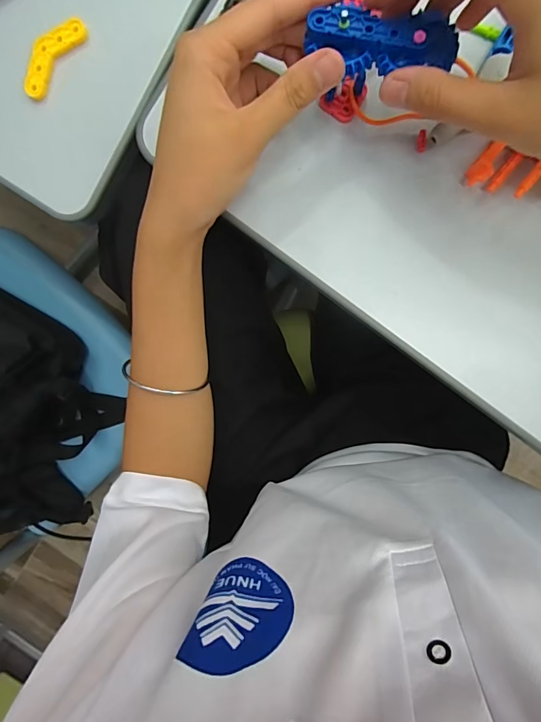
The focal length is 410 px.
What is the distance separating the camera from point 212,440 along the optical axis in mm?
356

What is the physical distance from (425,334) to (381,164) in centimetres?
11.7

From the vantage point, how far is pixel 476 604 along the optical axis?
19.6 centimetres

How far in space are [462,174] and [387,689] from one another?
0.289 meters

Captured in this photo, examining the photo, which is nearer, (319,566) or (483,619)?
(483,619)

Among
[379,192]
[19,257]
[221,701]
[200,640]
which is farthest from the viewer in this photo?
[19,257]

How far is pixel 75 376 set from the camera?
56.8 centimetres

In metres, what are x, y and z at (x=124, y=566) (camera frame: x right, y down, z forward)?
(-0.094, 0.131, 0.259)

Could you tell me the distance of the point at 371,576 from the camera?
233 mm

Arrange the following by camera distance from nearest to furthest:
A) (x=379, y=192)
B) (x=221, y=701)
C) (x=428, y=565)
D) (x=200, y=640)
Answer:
(x=221, y=701) → (x=200, y=640) → (x=428, y=565) → (x=379, y=192)

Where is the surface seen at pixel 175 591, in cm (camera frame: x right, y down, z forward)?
(-6.0, 14.4, 25.3)

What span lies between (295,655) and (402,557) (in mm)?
85

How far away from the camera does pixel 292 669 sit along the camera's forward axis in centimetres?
19.1

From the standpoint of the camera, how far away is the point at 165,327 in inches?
10.63

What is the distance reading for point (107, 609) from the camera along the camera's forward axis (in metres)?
0.243

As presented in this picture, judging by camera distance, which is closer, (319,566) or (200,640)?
(200,640)

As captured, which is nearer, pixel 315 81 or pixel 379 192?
pixel 315 81

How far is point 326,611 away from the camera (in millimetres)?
218

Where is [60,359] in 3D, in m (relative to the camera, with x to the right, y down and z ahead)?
(-0.280, -0.002, 0.541)

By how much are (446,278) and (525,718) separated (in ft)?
0.747

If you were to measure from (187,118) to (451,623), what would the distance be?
28.6cm

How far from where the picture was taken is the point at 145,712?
0.178 m

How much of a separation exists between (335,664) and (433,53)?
0.300 m
